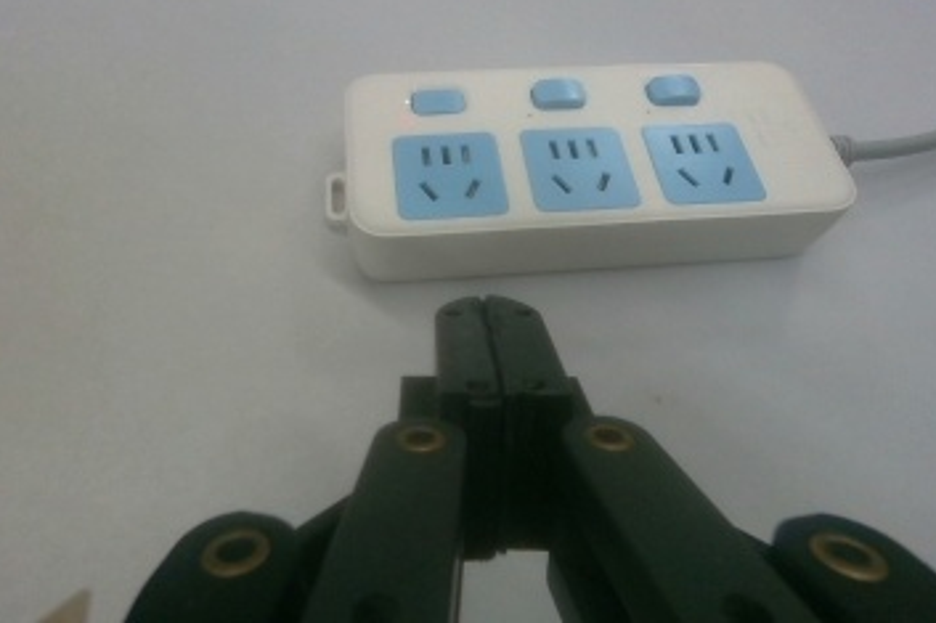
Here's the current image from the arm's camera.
Compute the real length of the power strip. Tell me briefly.
The span of the power strip along its longest direction is 6.9 inches.
what is distance of the power strip to the camera
Tell me briefly.
The estimated depth of the power strip from the camera is 7.4 inches.
